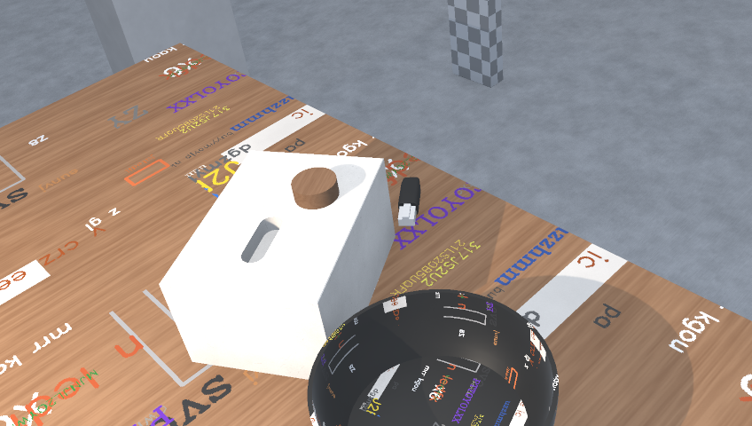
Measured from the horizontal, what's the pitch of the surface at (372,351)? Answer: 69 degrees
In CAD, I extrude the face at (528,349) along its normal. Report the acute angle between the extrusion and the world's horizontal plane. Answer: 9 degrees
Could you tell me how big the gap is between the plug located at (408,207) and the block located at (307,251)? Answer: 8 mm
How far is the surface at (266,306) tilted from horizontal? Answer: 90 degrees
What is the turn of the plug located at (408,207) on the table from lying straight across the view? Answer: 83 degrees
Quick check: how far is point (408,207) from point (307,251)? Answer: 130 mm
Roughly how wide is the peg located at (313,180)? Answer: 29 mm
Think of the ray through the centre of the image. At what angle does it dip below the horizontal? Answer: 39 degrees
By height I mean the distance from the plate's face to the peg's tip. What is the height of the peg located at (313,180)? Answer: 11 mm
